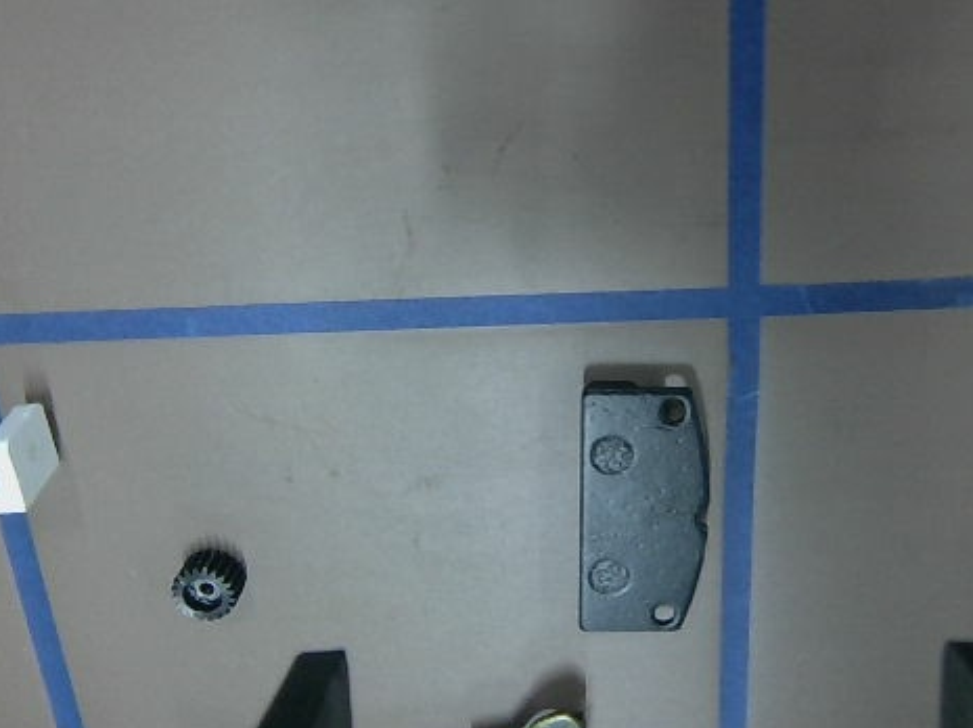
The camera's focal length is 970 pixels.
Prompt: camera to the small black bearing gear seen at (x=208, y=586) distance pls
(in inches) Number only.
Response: 12.9

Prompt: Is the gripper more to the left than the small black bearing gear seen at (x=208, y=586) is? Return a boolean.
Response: false

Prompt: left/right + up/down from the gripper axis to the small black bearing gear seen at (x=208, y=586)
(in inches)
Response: left: 5.3, down: 2.0

